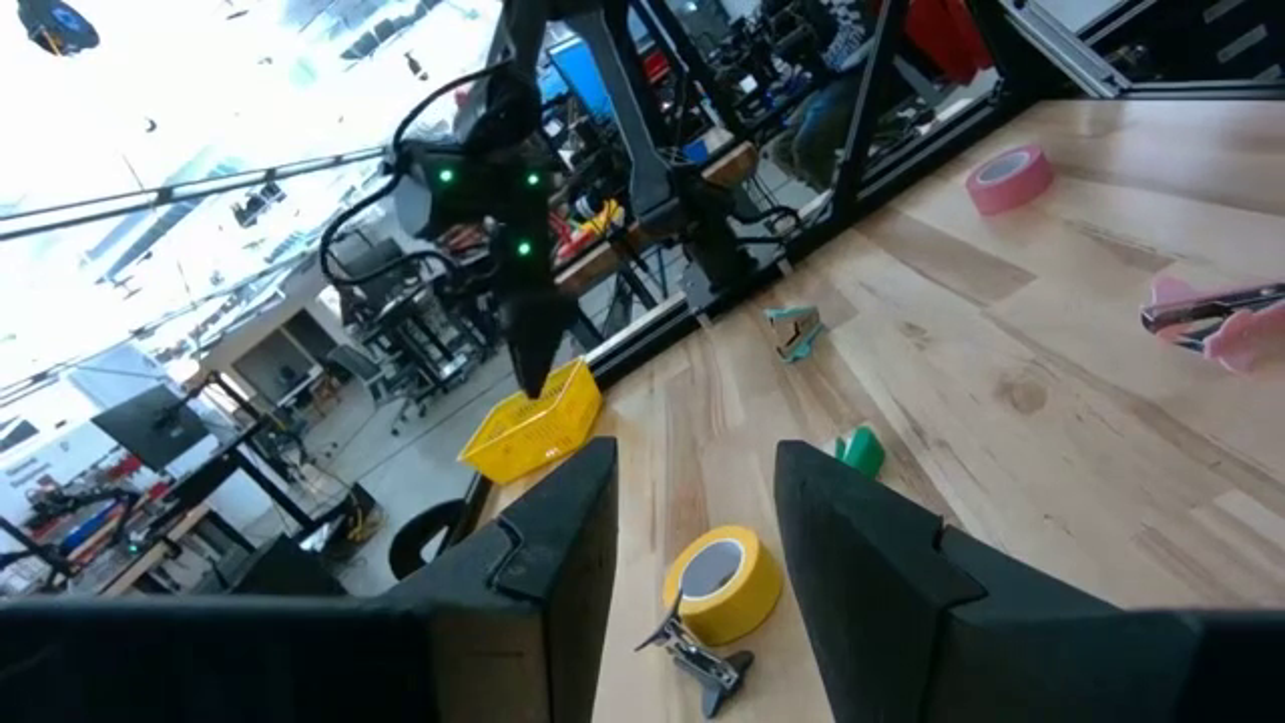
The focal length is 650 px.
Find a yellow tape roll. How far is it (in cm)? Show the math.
Position in the image: (725, 569)
Edges: (686, 623), (762, 546)
Apparent size = sqrt((762 - 686)^2 + (623 - 546)^2) = 108 px
Physical size ≈ 5.6 cm
Distance = focal length * physical size / apparent size = 650 * 5.6 / 108 = 33.7 cm
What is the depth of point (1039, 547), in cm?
27.2
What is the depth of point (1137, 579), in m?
0.24
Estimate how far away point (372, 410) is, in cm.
434.7
